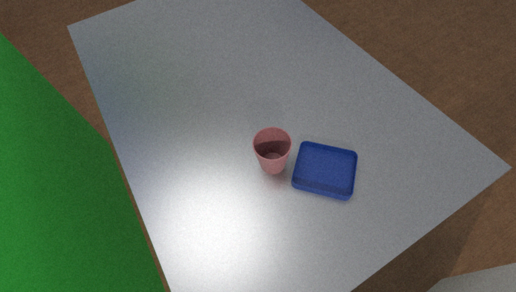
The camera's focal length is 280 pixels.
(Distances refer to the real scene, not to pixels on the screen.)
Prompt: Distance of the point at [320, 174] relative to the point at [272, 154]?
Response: Approx. 0.12 metres.

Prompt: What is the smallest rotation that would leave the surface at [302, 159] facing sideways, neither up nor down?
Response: Approx. 90°.

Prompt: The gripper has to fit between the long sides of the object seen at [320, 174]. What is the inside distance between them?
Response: Approx. 0.12 metres.

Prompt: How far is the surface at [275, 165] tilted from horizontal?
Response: Approx. 82°.

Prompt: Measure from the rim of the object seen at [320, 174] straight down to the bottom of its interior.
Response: Approx. 0.02 metres.

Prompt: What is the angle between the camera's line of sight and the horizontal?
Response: Approx. 59°.

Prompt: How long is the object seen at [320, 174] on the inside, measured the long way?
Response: Approx. 0.13 metres.

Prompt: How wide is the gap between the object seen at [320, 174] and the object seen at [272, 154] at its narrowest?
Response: Approx. 0.02 metres.

